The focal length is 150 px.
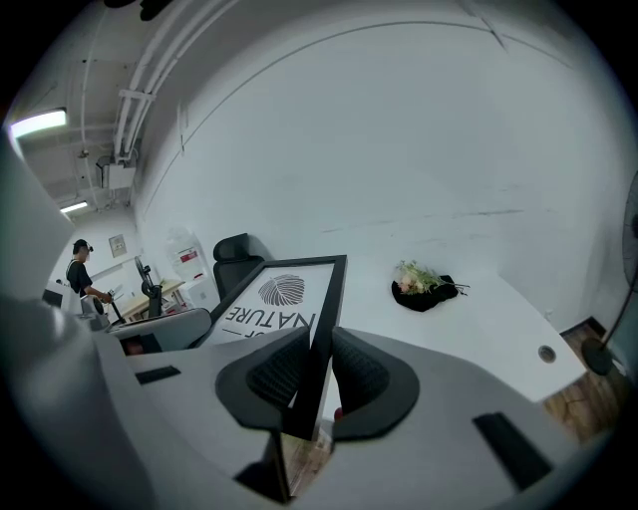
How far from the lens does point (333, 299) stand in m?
0.14

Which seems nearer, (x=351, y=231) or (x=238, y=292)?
(x=238, y=292)

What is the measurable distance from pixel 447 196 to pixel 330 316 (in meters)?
0.72

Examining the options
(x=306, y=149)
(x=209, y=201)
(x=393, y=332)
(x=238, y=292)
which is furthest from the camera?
(x=209, y=201)

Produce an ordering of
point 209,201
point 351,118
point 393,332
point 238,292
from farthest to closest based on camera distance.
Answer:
point 209,201 > point 351,118 > point 393,332 > point 238,292

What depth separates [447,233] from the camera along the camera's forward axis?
1.814 feet

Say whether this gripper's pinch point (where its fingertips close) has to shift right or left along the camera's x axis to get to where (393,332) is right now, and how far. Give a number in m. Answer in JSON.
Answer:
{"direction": "right", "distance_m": 0.252}

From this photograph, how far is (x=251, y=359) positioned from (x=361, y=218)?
27.09 inches

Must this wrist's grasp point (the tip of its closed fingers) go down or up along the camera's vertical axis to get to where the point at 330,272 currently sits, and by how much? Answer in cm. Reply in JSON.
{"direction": "up", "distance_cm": 3.1}

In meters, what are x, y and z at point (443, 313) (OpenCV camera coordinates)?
(0.453, 0.221, 0.446)

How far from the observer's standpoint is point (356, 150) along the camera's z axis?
585 millimetres

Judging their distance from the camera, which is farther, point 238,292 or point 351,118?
point 351,118

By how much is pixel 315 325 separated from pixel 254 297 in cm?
8.1

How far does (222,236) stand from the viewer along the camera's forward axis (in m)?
1.07

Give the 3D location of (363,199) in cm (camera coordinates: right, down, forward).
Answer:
(19.4, -24.4, 64.6)

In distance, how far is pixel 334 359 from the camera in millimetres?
99

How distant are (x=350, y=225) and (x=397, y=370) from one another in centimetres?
68.5

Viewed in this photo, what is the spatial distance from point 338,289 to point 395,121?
75.1 centimetres

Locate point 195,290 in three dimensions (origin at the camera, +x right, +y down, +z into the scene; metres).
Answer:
(-1.161, 0.344, 1.152)

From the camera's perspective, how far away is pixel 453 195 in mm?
498

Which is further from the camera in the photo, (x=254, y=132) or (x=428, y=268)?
(x=254, y=132)

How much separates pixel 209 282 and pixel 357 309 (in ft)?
4.73

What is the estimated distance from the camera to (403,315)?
0.51 meters

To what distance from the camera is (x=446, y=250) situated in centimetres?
57.4

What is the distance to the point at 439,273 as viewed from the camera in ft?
2.01

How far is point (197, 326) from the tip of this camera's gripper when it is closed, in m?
0.12

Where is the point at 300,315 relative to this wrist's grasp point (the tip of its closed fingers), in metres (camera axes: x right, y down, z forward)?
(-0.012, 0.006, 0.031)
